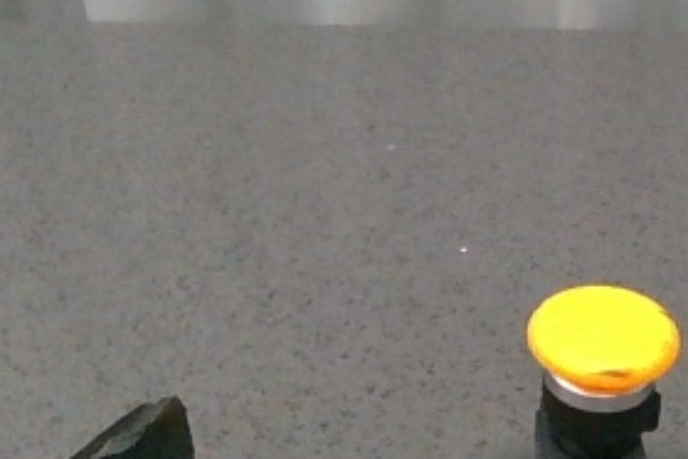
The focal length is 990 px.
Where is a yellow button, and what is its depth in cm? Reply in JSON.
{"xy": [607, 341], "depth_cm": 24.4}
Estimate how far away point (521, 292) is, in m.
0.39
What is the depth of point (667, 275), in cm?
40.2
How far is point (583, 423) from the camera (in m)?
0.25
